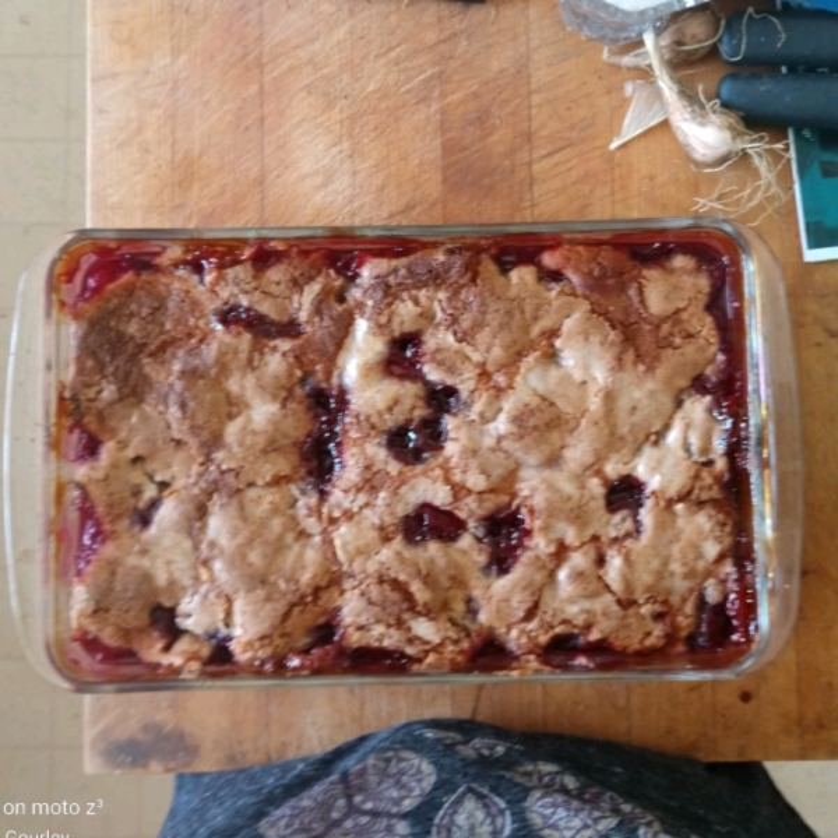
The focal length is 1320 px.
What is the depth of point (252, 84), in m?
0.594
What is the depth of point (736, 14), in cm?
58.3
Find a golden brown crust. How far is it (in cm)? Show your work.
Position in the image: (499, 453)
Edges: (80, 469), (722, 447)
Size in the image = sqrt((722 - 80)**2 + (469 - 447)**2) = 642 px
Actual size ~ 26.0 cm
Depth = focal length * actual size / size in the image = 1320 * 26.0 / 642 = 53.5 cm
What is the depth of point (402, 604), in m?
0.527
